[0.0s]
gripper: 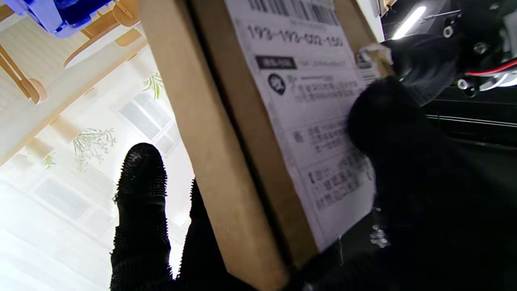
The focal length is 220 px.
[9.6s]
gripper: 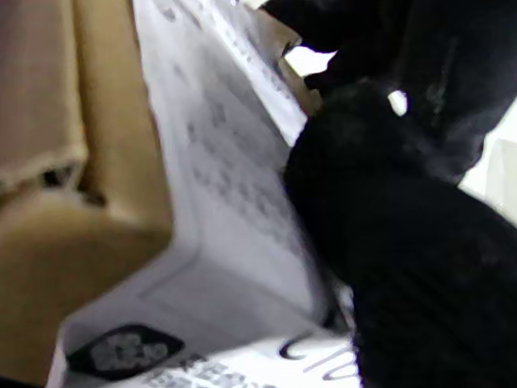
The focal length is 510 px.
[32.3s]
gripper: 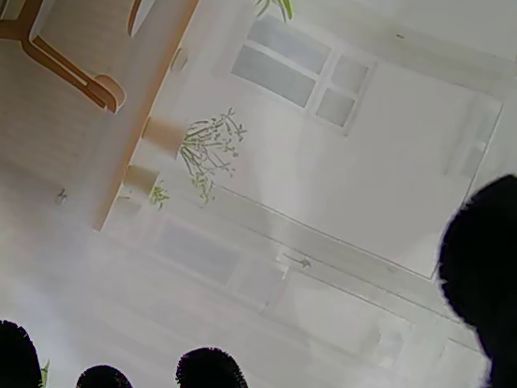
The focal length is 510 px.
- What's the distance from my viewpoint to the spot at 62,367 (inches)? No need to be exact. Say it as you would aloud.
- Twenty-two inches
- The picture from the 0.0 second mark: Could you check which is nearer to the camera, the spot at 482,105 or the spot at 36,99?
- The spot at 36,99
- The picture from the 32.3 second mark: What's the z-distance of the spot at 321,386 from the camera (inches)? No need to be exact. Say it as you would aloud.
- Twenty-three inches
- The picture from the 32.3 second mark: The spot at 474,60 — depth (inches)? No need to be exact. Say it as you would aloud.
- Twenty-six inches
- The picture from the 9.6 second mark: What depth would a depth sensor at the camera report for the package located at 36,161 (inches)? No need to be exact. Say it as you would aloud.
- Two inches
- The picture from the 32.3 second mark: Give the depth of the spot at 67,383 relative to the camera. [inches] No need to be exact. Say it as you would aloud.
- Twenty-two inches
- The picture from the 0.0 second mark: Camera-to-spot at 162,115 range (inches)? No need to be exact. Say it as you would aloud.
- Twenty-two inches
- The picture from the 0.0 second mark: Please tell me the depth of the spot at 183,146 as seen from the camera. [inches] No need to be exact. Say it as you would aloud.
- Twenty-three inches
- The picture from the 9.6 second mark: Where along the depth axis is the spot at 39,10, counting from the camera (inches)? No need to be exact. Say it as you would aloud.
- Two inches
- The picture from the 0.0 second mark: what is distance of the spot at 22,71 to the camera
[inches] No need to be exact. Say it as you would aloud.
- Sixteen inches
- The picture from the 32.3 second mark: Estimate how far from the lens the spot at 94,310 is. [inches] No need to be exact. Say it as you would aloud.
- Twenty-three inches
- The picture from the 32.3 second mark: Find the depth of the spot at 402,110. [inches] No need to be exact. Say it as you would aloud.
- Twenty-five inches
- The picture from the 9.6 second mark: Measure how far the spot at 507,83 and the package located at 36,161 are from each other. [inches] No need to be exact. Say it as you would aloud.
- Four inches
